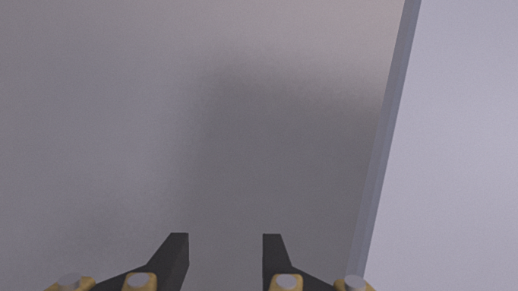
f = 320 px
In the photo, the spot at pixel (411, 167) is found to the right of the gripper.
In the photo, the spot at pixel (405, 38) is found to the right of the gripper.
